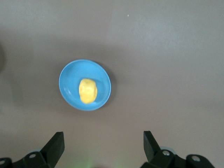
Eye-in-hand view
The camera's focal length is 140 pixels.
What lateral and vertical jog brings the TCP onto the line toward the light-blue plate seen at (69, 75)?
(a) right by 5.8 inches / down by 2.1 inches
(b) left by 5.8 inches / down by 2.1 inches
(c) right by 5.8 inches / up by 2.1 inches
(d) left by 5.8 inches / up by 2.1 inches
d
How close are the fingertips to the yellow potato seen at (87, 91), distance-wise?
(a) 8.2 inches
(b) 12.6 inches
b
Please tell me the depth of the light-blue plate seen at (69, 75) as seen from the camera.
(a) 28.4 inches
(b) 20.1 inches
(c) 56.5 inches
(d) 40.0 inches
b
